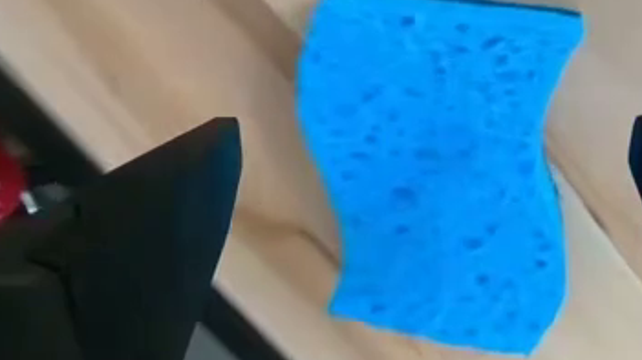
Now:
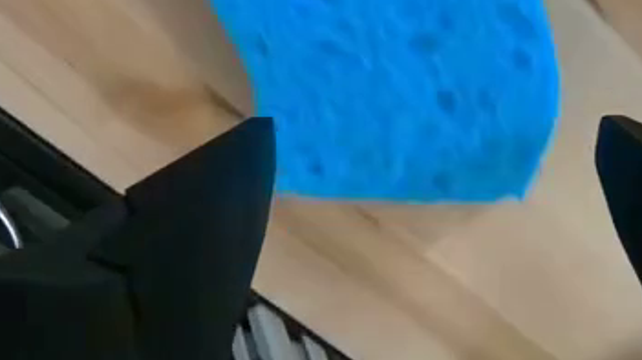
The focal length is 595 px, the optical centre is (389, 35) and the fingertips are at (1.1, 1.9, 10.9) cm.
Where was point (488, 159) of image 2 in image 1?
[507, 323]
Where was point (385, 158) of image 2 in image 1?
[431, 309]
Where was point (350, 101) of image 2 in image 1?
[410, 266]
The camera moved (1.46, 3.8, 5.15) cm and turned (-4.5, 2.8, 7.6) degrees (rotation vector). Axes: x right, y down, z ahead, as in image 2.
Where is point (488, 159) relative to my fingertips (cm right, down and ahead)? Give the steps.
Match in image 1: (507, 323)
Lens distortion: small
With the camera's turn undone = (507, 323) rotated by (4.5, -2.8, -7.6) degrees = (506, 250)
Shift in y = 250 − 159 = 91 px
Pixels from centre = 250 − 35 = 215 px
Depth = (focal length × move down − pixels from centre × move ahead) / shift = (595 × 3.8 − 215 × 5.15) / 91 = (2261 − 1107.25) / 91 = 1153.75 / 91 = 12.7 cm
Right of the camera = (x − centre x) × depth / focal length = (488 − 389) × 12.7 / 595 = 2.1 cm
Down from the camera = (y − centre y) × depth / focal length = (159 − 35) × 12.7 / 595 = 2.6 cm
Offset = (right, down, depth) − fingertips = (2.1, 2.6, 12.7) − (1.1, 1.9, 10.9) = (1.0, 0.7, 1.8) cm
If I closed now, would that point be between the fingertips? maybe
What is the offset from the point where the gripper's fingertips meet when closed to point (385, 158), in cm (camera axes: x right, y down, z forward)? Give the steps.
Match in image 1: (431, 309)
Lens distortion: small
With the camera's turn undone = (431, 309) rotated by (4.5, -2.8, -7.6) degrees = (433, 248)
Shift in y = 248 − 158 = 90 px
Pixels from centre = 248 − 35 = 213 px
Depth = (focal length × move down − pixels from centre × move ahead) / shift = (595 × 3.8 − 213 × 5.15) / 90 = (2261 − 1096.95) / 90 = 1164.05 / 90 = 12.9 cm
Right of the camera = (x − centre x) × depth / focal length = (385 − 389) × 12.9 / 595 = -0.1 cm
Down from the camera = (y − centre y) × depth / focal length = (158 − 35) × 12.9 / 595 = 2.7 cm
Offset = (right, down, depth) − fingertips = (-0.1, 2.7, 12.9) − (1.1, 1.9, 10.9) = (-1.2, 0.8, 2.0) cm
If I closed now, would that point be between the fingertips? no
